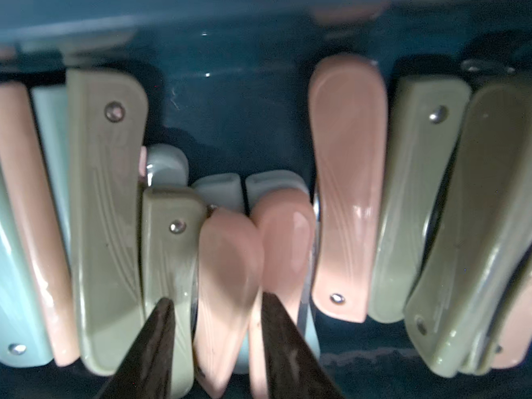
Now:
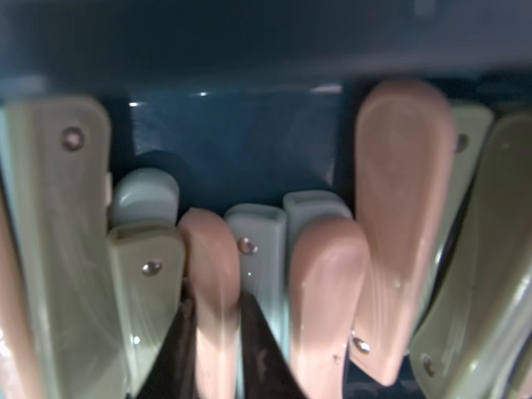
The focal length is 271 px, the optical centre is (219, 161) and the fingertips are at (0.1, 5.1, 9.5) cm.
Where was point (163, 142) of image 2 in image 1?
[170, 121]
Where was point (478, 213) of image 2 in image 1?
[461, 179]
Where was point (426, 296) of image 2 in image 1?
[416, 260]
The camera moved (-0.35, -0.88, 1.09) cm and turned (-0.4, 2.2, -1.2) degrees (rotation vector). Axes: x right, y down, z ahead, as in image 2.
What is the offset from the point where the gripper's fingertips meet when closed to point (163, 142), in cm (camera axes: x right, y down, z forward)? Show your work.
Same point in image 1: (170, 121)
Lens distortion: small
Without the rotation = (170, 121) rotated by (0.4, -2.2, 1.2) degrees = (160, 118)
Disparity in y = 118 - 142 = -24 px
Pixels from centre = 118 - 161 = -43 px
Depth = (focal length · move down - pixels from centre · move ahead) / disparity = (271 · (-0.88) - (-43) · 1.09) / (-24) = (-238.48 - (-46.87)) / (-24) = -191.61 / (-24) = 8.0 cm
Right of the camera = (x - centre x) · depth / focal length = (163 - 219) · 8.0 / 271 = -1.7 cm
Down from the camera = (y - centre y) · depth / focal length = (142 - 161) · 8.0 / 271 = -0.6 cm
Offset = (right, down, depth) - fingertips = (-1.7, -0.6, 8.0) - (0.1, 5.1, 9.5) = (-1.8, -5.7, -1.5) cm
Is that point where the fingertips would close? no
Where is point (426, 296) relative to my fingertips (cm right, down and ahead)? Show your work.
Same point in image 1: (416, 260)
Lens distortion: small
Without the rotation = (416, 260) rotated by (0.4, -2.2, 1.2) degrees = (398, 259)
Disparity in y = 259 - 296 = -37 px
Pixels from centre = 259 - 161 = 98 px
Depth = (focal length · move down - pixels from centre · move ahead) / disparity = (271 · (-0.88) - 98 · 1.09) / (-37) = (-238.48 - 106.82) / (-37) = -345.3 / (-37) = 9.3 cm
Right of the camera ≈ 7.1 cm
Down from the camera ≈ 4.4 cm
Offset = (right, down, depth) - fingertips = (7.1, 4.4, 9.3) - (0.1, 5.1, 9.5) = (7.0, -0.7, -0.2) cm
Is that point where the fingertips would close? no
